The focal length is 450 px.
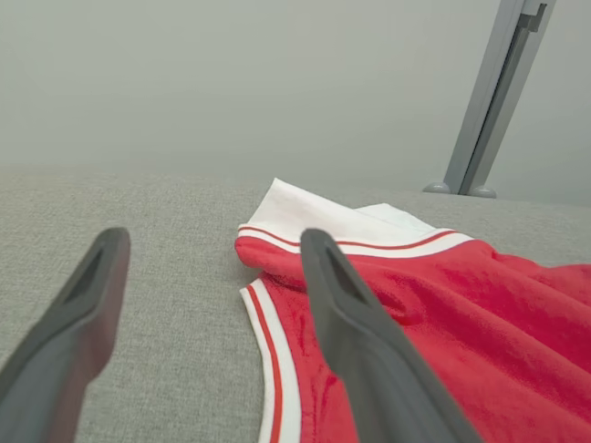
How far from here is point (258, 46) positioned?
597 mm

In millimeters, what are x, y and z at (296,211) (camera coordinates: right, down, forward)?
(0, -6, 292)

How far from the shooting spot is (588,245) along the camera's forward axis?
1.155ft

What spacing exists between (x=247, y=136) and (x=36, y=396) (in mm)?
623

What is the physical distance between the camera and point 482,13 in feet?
1.929

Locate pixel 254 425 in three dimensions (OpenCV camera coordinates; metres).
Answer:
(-0.018, 0.086, 0.189)

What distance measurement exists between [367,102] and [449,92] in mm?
109

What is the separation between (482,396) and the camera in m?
0.202

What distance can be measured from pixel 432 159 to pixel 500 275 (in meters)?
0.460

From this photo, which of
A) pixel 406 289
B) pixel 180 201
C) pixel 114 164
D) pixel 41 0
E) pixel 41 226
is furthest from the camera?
pixel 114 164

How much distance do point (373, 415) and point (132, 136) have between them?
66.7 cm

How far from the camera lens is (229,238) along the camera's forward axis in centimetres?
30.4

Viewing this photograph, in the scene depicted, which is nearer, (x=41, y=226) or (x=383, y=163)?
(x=41, y=226)

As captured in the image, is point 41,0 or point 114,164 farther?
point 114,164

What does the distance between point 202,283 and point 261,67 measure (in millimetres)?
433

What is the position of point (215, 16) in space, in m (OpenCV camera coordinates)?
(-0.105, -0.271, 0.575)

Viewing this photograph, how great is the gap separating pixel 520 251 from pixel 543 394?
14.6cm

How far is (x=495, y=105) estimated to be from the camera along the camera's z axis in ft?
2.177

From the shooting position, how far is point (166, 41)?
0.589 m

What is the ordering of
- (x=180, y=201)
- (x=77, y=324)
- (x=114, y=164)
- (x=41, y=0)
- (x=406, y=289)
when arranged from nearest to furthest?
1. (x=77, y=324)
2. (x=406, y=289)
3. (x=180, y=201)
4. (x=41, y=0)
5. (x=114, y=164)

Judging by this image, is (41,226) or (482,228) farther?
(482,228)

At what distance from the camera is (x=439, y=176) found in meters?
0.705

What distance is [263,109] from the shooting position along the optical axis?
0.644 m
